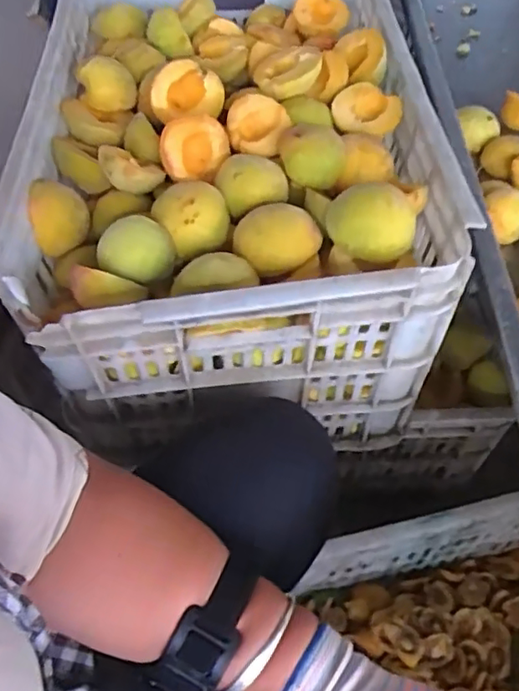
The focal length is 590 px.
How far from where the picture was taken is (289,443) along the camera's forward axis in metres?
0.456

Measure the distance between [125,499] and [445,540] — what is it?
387mm

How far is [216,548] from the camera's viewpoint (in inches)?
14.97

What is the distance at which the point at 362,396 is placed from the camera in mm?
569

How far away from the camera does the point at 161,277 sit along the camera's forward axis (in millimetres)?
457

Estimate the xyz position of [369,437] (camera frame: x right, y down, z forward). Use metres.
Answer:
(0.117, 0.097, 0.625)

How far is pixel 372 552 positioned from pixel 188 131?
434 mm

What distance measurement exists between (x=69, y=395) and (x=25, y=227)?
14.5cm

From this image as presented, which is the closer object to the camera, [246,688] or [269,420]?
[246,688]

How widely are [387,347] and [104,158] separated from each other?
0.924 ft

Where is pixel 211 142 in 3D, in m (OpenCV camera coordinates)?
(-0.042, -0.177, 0.519)

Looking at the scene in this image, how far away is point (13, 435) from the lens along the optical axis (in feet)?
1.057

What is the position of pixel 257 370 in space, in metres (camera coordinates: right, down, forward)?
(-0.002, 0.021, 0.503)

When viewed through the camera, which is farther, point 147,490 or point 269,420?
point 269,420

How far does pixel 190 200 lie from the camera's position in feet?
1.540

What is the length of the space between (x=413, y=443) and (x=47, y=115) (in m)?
0.551

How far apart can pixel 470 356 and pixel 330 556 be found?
31.8 centimetres

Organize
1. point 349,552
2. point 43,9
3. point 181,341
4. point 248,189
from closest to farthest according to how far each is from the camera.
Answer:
point 181,341, point 248,189, point 349,552, point 43,9

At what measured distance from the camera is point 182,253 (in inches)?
18.80

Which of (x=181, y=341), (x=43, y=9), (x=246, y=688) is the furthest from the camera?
(x=43, y=9)

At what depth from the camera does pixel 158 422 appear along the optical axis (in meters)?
0.561

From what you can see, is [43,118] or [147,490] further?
[43,118]

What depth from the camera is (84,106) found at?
0.571 meters
